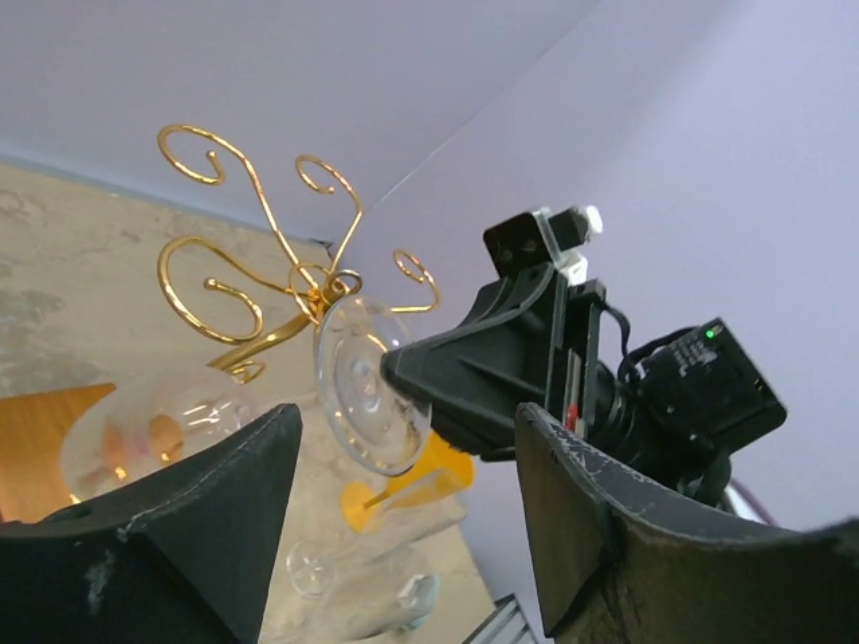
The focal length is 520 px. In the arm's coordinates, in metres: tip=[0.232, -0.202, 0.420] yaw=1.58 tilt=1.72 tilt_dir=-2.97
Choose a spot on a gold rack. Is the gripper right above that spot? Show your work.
Gold rack: at (314, 295)
Going straight down, the gripper lands: below the image
Offset right in the image ~ 0.003 m
Offset up in the image ~ 0.165 m
Image right, in the arm's axes = (cos(yaw), sin(yaw)) = (cos(1.58), sin(1.58)) = (-0.009, 1.000)
Image up, in the arm's axes = (-sin(yaw), cos(yaw)) = (-1.000, -0.009)
Move = offset right * image right + offset up * image up = 0.003 * (-0.009, 1.000) + 0.165 * (-1.000, -0.009) = (-0.165, 0.002) m
New position = tip + move = (0.232, -0.202) + (-0.165, 0.002) = (0.067, -0.200) m
Distance to move = sqrt((-0.165)**2 + 0.002**2) = 0.165 m
Lined up (within 0.02 m)? 0.165 >= 0.02, so no
